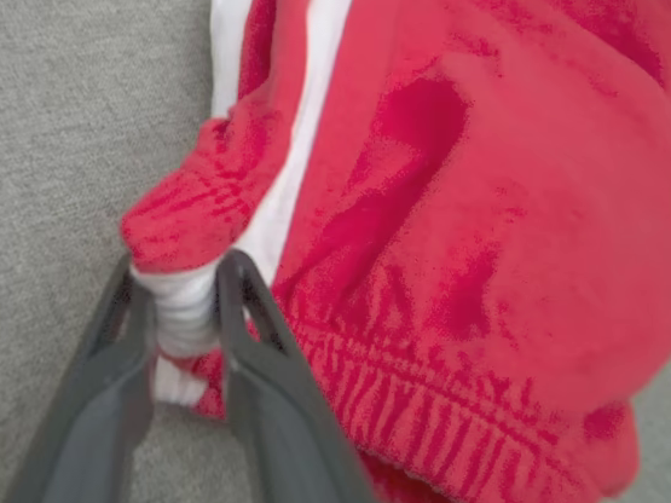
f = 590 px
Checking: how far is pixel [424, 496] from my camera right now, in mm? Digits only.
127
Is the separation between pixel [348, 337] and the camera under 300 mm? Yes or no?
yes
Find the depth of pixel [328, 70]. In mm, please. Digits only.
153
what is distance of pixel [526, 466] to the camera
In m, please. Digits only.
0.118
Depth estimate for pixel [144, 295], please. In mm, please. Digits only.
88
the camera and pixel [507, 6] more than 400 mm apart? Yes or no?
no
